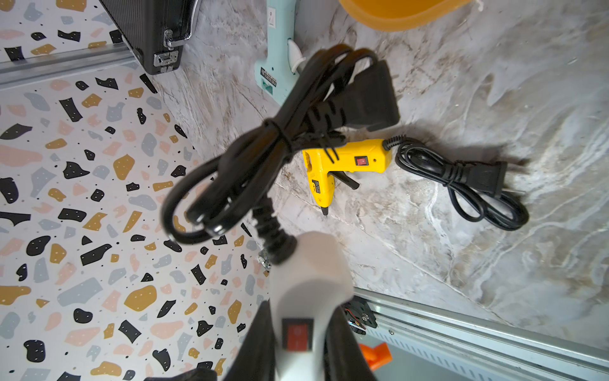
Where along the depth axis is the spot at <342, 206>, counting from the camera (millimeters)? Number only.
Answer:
328
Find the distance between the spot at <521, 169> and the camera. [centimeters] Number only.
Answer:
16.9
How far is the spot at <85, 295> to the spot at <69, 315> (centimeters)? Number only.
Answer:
4.1
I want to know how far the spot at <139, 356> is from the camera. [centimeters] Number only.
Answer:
54.3
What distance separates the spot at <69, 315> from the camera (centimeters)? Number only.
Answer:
48.1
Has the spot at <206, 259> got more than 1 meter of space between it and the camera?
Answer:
no
